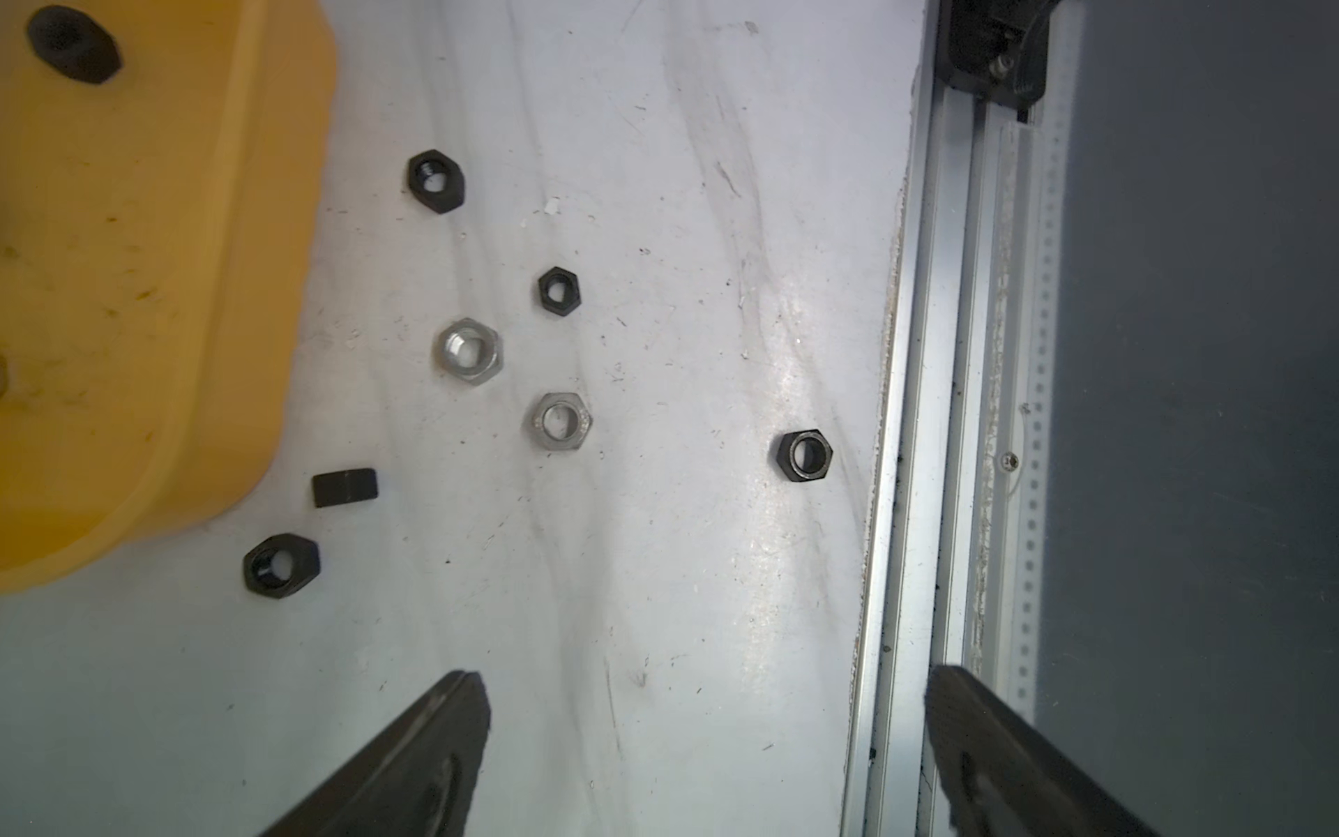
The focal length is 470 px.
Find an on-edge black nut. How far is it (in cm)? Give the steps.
Position in the image: (802, 448)
Opposite edges: (776, 459), (832, 452)
Size in the image = sqrt((832 - 776)^2 + (459 - 452)^2) = 56 px
True size ≈ 2.8 cm
Distance = focal length * true size / size in the image = 470 * 2.8 / 56 = 23.5 cm
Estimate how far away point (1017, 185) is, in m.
0.285
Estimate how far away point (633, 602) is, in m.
0.220
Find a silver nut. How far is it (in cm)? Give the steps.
Position in the image: (560, 420)
Opposite edges: (561, 393), (561, 449)
Size in the image = 449 - 393 = 56 px
True size ≈ 2.4 cm
Distance = focal length * true size / size in the image = 470 * 2.4 / 56 = 20.1 cm
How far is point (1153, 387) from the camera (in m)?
0.297
